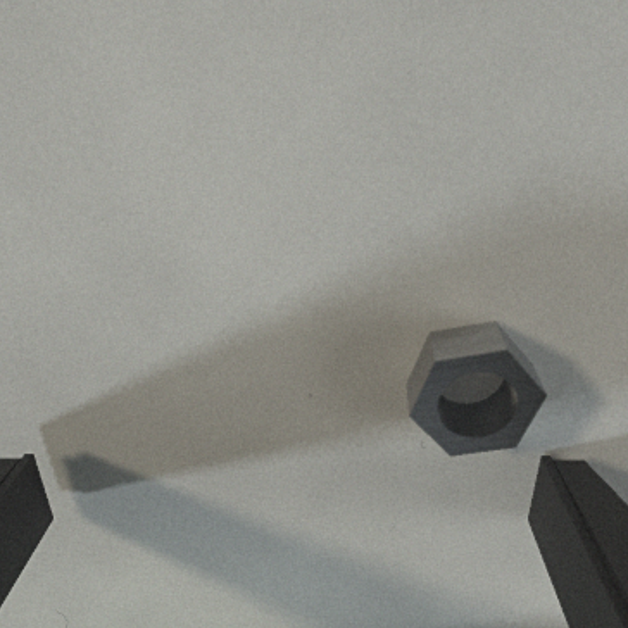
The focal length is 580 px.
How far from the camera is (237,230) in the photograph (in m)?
0.094

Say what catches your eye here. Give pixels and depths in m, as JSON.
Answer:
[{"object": "nut", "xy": [482, 416], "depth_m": 0.100}]

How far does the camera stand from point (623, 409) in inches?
4.01

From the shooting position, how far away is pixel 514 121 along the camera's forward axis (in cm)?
8.3

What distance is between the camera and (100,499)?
12.2cm

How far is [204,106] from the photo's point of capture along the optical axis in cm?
8.7

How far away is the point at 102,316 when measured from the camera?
0.339ft

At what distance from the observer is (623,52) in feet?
0.258

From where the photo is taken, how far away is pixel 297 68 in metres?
0.083

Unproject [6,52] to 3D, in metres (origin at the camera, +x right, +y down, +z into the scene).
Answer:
(-0.043, -0.036, 0.086)
